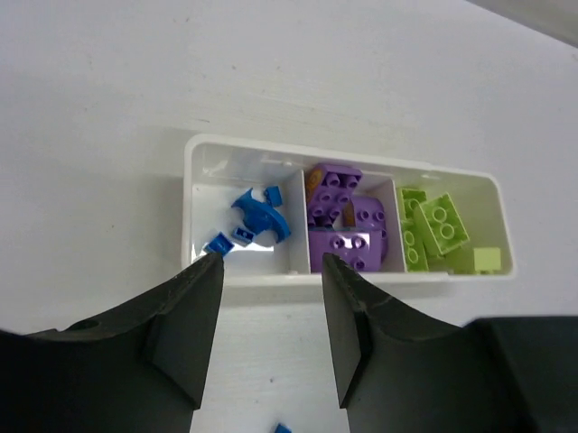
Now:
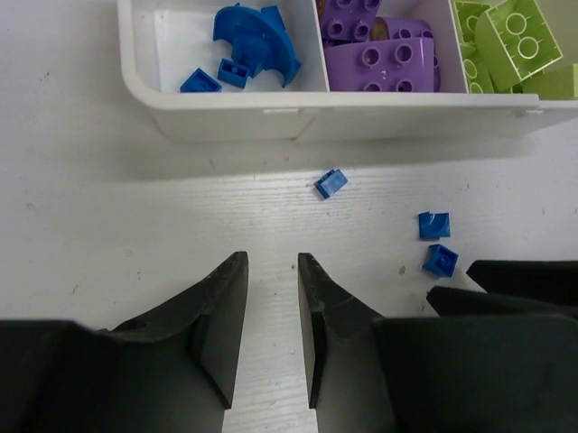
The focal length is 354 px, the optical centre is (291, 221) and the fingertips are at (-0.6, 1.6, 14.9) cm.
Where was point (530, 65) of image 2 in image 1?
[448, 243]
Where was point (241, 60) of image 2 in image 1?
[250, 227]
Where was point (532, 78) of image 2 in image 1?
[449, 253]
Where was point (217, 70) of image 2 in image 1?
[231, 229]
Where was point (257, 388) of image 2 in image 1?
out of view
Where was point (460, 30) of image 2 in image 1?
[403, 211]
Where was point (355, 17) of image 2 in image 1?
[331, 205]
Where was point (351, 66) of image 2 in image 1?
[326, 246]
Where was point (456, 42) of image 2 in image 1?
[398, 225]
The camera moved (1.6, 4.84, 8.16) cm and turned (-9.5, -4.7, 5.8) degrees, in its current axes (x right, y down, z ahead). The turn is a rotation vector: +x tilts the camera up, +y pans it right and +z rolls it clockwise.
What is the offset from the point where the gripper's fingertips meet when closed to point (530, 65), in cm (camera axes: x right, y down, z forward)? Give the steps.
Match in image 1: (448, 243)
Lens distortion: small
Corrected for the turn = (448, 243) rotated by (9.5, 4.7, -5.8) degrees = (484, 166)
Parallax in y = 166 − 65 = 101 px
Pixels from centre = 166 − 221 = -55 px
Depth = (focal length × move down − pixels from centre × move ahead) / parallax = (354 × 4.84 − (-55) × 8.16) / 101 = (1713.36 − (-448.8)) / 101 = 2162.16 / 101 = 21.4 cm
Right of the camera ≈ 14.7 cm
Down from the camera ≈ -9.6 cm
Offset = (right, down, depth) − fingertips = (14.7, -9.6, 21.4) − (-0.6, 1.6, 14.9) = (15.3, -11.2, 6.5) cm
Would closing now pinch that exact spot? no
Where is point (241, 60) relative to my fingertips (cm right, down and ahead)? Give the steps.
Match in image 1: (250, 227)
Lens distortion: small
Corrected for the turn = (250, 227) rotated by (9.5, 4.7, -5.8) degrees = (277, 171)
Parallax in y = 171 − 60 = 111 px
Pixels from centre = 171 − 221 = -50 px
Depth = (focal length × move down − pixels from centre × move ahead) / parallax = (354 × 4.84 − (-50) × 8.16) / 111 = (1713.36 − (-408)) / 111 = 2121.36 / 111 = 19.1 cm
Right of the camera = (x − centre x) × depth / focal length = (241 − 291) × 19.1 / 354 = -2.7 cm
Down from the camera = (y − centre y) × depth / focal length = (60 − 221) × 19.1 / 354 = -8.7 cm
Offset = (right, down, depth) − fingertips = (-2.7, -8.7, 19.1) − (-0.6, 1.6, 14.9) = (-2.1, -10.3, 4.2) cm
Would closing now pinch that exact spot? no
